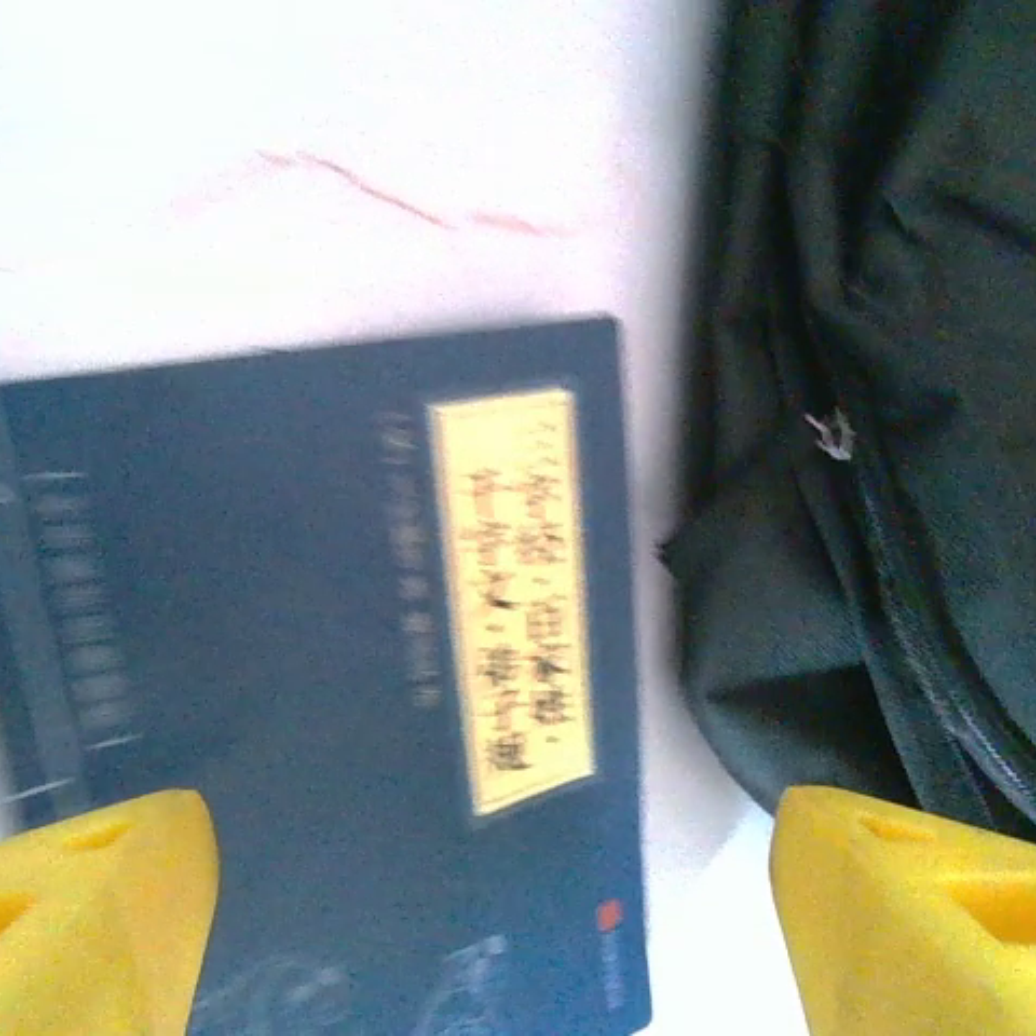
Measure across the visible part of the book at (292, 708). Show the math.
True size ≈ 13.2 cm
Opposite edges: (1, 737), (635, 674)
Size in pixels = sqrt((635 - 1)^2 + (737 - 674)^2) = 637 px
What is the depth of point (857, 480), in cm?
20.1
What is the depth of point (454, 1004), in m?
0.189
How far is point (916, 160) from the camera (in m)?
0.184
